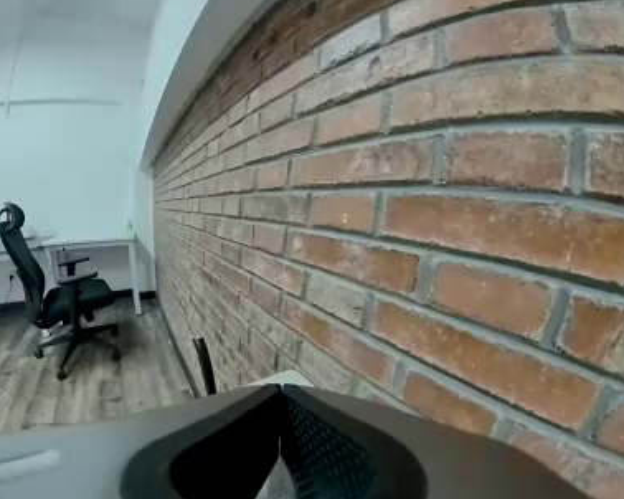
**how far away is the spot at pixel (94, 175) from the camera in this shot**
1895 mm.

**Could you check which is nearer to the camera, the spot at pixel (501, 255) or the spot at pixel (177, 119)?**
The spot at pixel (501, 255).

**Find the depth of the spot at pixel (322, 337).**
353 mm.

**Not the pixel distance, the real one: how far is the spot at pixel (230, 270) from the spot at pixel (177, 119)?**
881 mm.

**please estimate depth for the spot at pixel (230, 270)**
618 mm.

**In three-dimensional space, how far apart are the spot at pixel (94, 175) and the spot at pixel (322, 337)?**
2746 mm.

